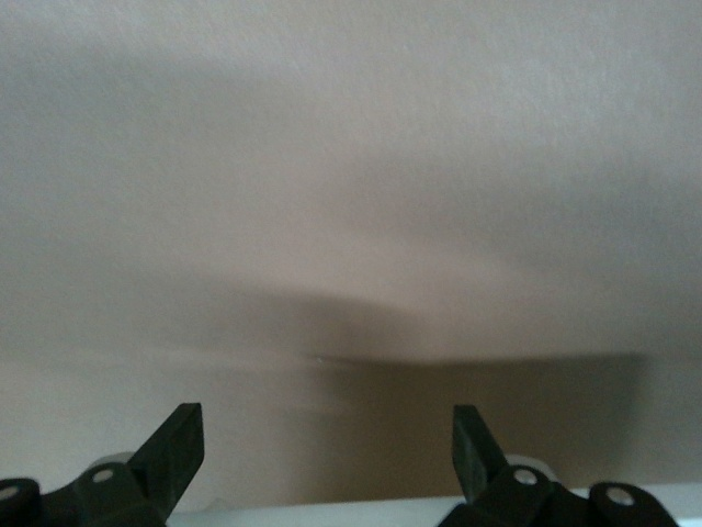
Q1. Depth estimate for the point at (618, 508), please.
A1. 9.1 centimeters

Q2. What's the extra depth of the point at (587, 484) beyond the point at (530, 182)?
A2. 6.2 centimeters

Q3. how far is it the point at (472, 428) to the point at (592, 466)
A3. 14.2 centimeters

Q4. Which is further off, the point at (592, 466) or the point at (472, 428)?
A4. the point at (592, 466)

Q5. Give me the depth of the point at (154, 321).
A5. 19.4 centimeters

Q6. Give the 3D distance separating the point at (587, 484) and the point at (154, 321).
A6. 24.1 centimeters

